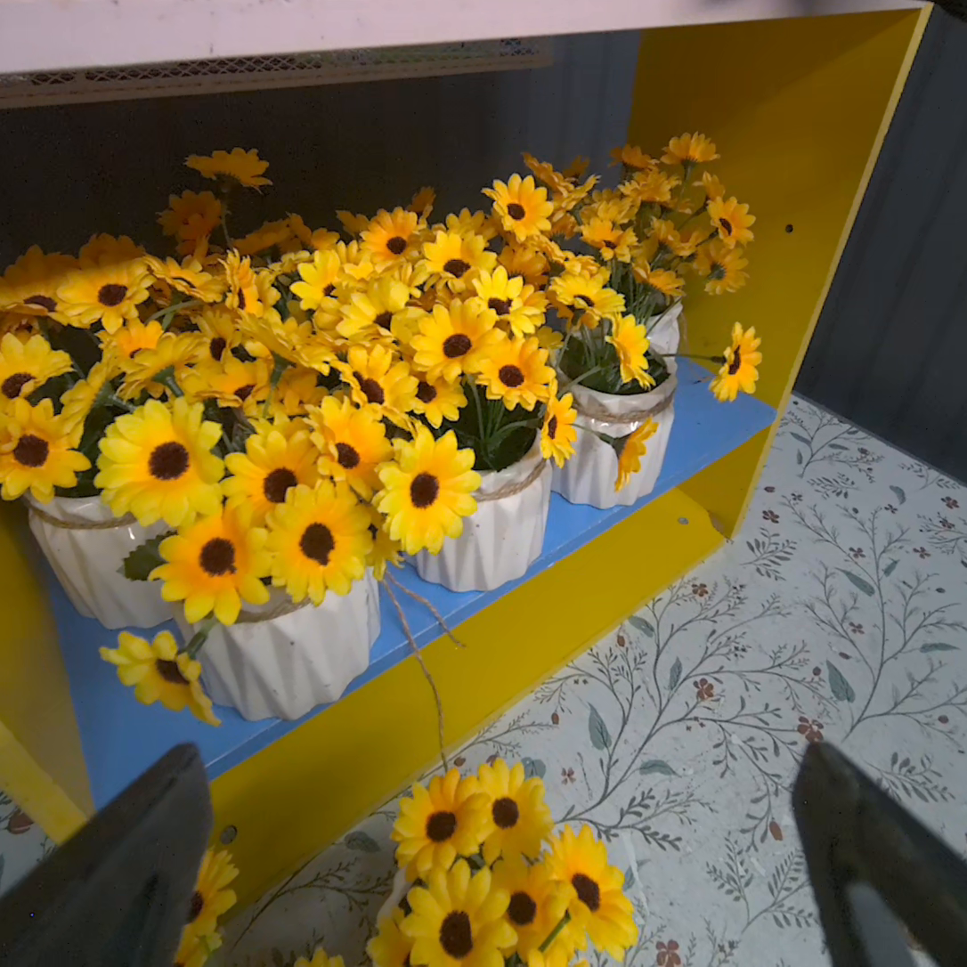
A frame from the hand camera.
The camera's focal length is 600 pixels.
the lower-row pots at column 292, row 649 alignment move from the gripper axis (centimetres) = 8.6 left, 10.1 down
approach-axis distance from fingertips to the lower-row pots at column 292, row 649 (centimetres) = 12.3
